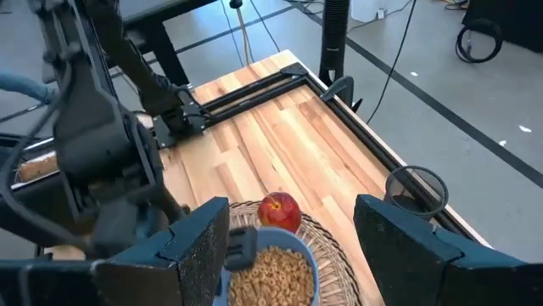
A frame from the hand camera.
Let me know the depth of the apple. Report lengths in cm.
46.1 cm.
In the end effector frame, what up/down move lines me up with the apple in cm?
Down 19.3 cm.
